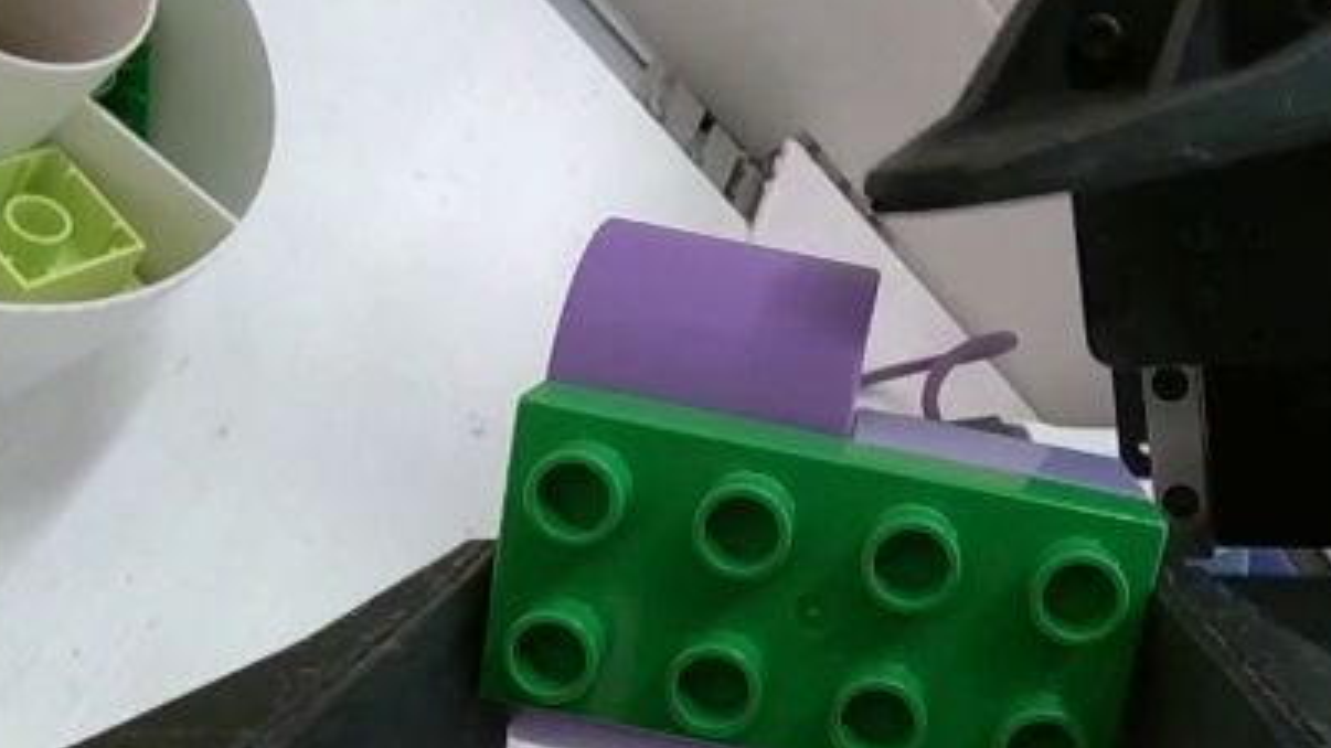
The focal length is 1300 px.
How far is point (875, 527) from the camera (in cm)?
12.4
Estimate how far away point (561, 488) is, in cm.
12.6
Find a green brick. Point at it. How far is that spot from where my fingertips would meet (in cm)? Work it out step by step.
Where the fingertips would meet: at (809, 566), depth ≈ 14.9 cm
Green brick: at (723, 580), depth ≈ 12.7 cm
Forward = object depth - fingertip depth = 12.7 - 14.9 = -2.2 cm
Right of the fingertips ≈ -0.7 cm
Down from the fingertips ≈ -0.1 cm
Distance = √(forward² + right² + down²) = √((-2.2)² + (-0.7)² + (-0.1)²) = 2.3 cm
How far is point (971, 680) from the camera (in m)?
0.127
